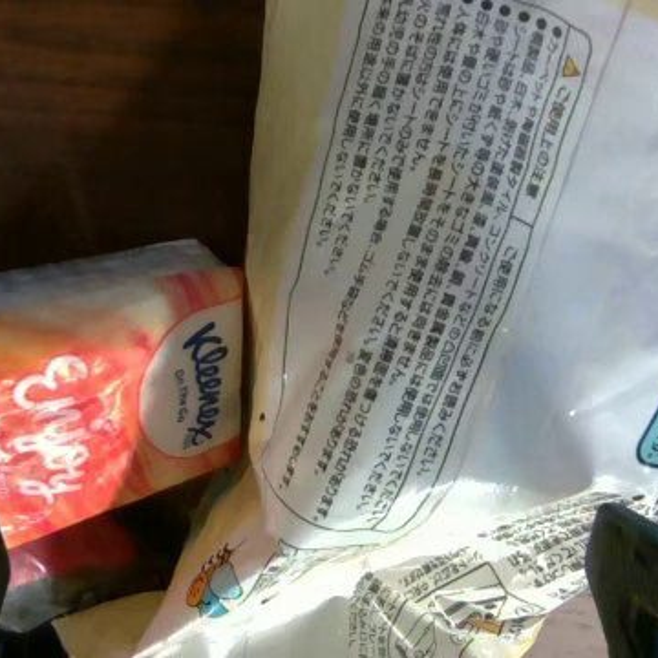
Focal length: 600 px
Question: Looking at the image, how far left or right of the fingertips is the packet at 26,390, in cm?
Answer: It's 4.6 centimetres left.

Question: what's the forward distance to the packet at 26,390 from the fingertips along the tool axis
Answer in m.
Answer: About 0.016 metres.

